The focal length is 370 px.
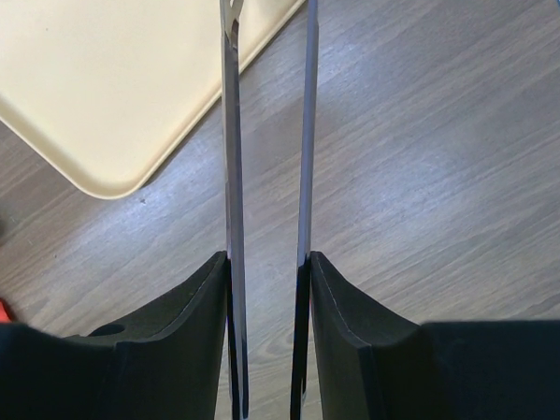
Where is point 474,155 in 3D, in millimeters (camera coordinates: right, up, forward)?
(134, 38, 251)

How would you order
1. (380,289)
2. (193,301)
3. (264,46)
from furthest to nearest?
(380,289) > (264,46) > (193,301)

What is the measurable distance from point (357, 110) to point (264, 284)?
147 millimetres

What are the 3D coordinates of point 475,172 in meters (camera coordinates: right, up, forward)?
(0.137, 0.026, 0.254)

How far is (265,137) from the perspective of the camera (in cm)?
25.8

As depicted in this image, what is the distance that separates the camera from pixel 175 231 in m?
0.281

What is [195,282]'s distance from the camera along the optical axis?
109 millimetres

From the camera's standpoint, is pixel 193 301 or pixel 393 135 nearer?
pixel 193 301

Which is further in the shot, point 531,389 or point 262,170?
point 262,170

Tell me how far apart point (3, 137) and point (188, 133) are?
140 millimetres

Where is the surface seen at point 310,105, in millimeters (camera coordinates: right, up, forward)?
(21, 71, 248)

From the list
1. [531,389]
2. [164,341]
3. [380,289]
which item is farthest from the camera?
[380,289]

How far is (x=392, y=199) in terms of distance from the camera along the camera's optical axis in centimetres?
26.3

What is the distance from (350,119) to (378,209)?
0.221ft

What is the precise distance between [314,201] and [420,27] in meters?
0.133

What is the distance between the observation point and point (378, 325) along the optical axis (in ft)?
0.246

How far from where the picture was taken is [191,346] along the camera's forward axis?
0.276 ft

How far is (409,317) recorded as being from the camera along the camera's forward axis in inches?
11.29

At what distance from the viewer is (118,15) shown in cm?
24.1

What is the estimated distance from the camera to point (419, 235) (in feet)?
0.881

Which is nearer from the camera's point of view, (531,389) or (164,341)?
(531,389)

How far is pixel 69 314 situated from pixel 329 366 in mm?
299

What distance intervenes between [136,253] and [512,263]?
0.288 meters
